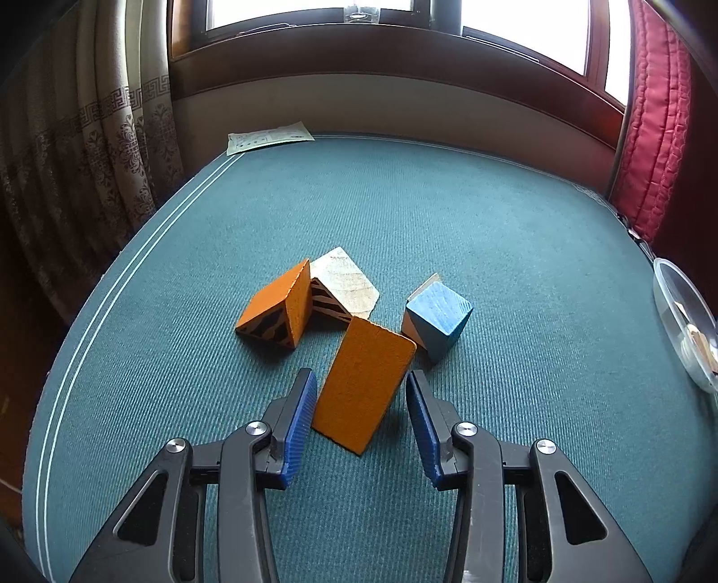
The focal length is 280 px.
What's the depth of point 230,339 in this frame, in inches?
=> Roughly 6.0 inches
What's the depth of point 245,402 in this frame, in inches?
=> Roughly 5.0 inches
What's the depth of point 469,195 in this frame, in inches?
=> Roughly 11.5 inches
What's the depth of point 143,383 in this frame, in inches?
=> Roughly 4.9 inches
What's the depth of point 566,272 in this frame, in inches?
=> Roughly 8.4 inches
What's the depth of point 564,255 in this frame, in inches?
=> Roughly 9.2 inches
Determine the distance from point 566,272 to point 564,255. Report lengths in inches.
=> Roughly 1.3 inches
